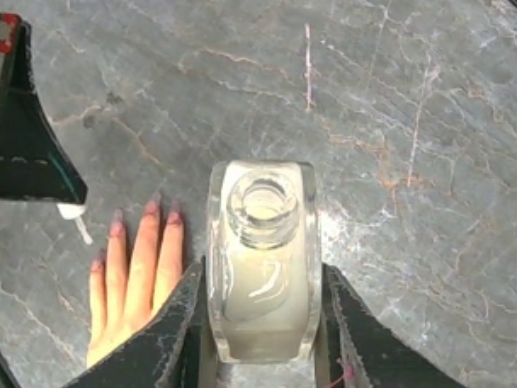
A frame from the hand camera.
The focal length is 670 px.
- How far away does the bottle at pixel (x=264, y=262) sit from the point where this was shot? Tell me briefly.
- The distance between the lens and the bottle at pixel (x=264, y=262) is 12.4 cm.
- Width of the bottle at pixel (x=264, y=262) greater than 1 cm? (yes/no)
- yes
